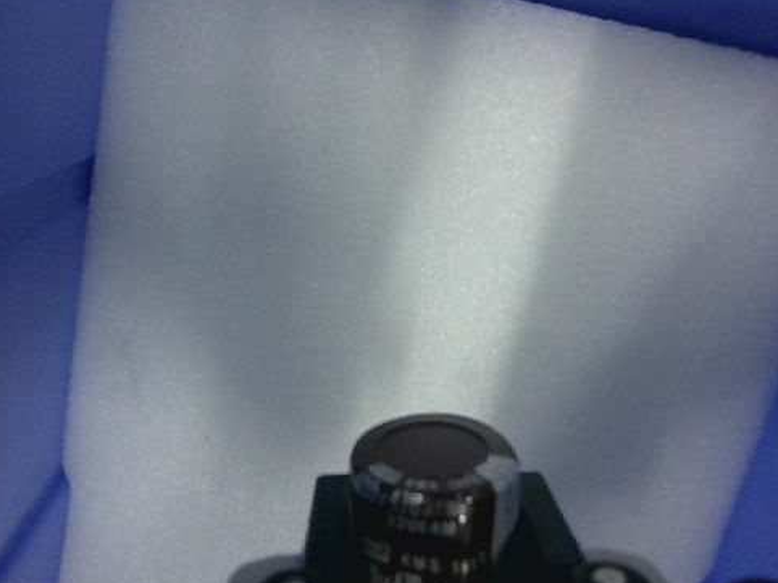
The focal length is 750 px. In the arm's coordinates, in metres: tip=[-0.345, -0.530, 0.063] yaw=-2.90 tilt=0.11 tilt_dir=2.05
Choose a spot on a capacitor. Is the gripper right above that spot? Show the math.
Capacitor: pixel (436, 477)
Going straight down, the gripper lands at: (409, 402)
Gap right in the image ≈ -0.001 m
Gap up in the image ≈ 0.024 m (as if seen from straight overhead; perspective puts the point's pixel below the landing spot)
Image right, in the arm's axes = (cos(yaw), sin(yaw)) = (cos(-2.90), sin(-2.90)) = (-0.971, -0.239)
Image up, in the arm's axes = (-sin(yaw), cos(yaw)) = (0.239, -0.971)
Move = gap right × image right + gap up × image up = -0.001 × (-0.971, -0.239) + 0.024 × (0.239, -0.971) = (0.007, -0.023) m
Target = tip + move = (-0.345, -0.530) + (0.007, -0.023) = (-0.338, -0.553) m
Distance to move = √(0.007² + (-0.023)²) = 0.024 m
Lined up (within 0.02 m)? 0.024 ≥ 0.02, so no
